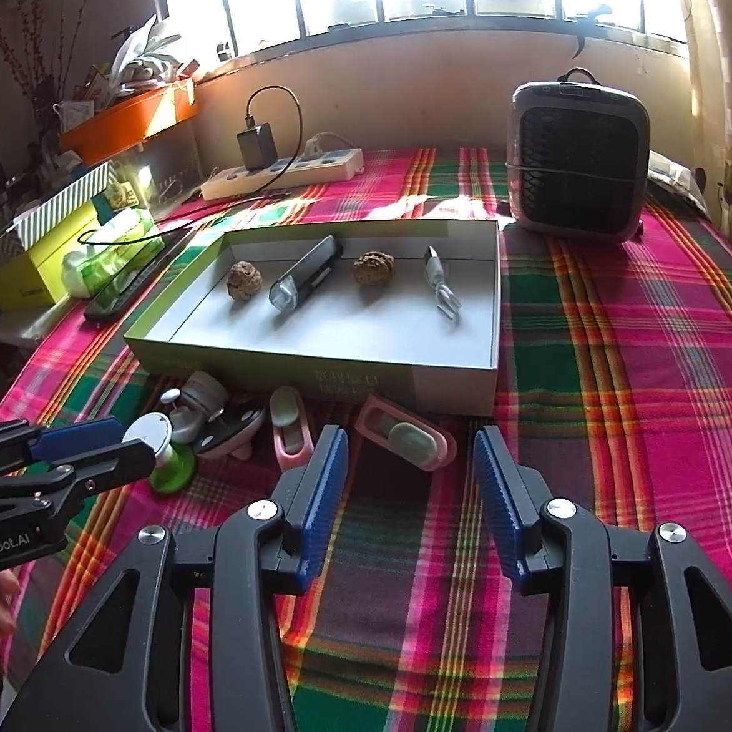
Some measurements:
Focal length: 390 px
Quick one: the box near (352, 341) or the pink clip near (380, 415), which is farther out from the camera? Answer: The box.
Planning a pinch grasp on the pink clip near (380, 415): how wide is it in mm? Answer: 19 mm.
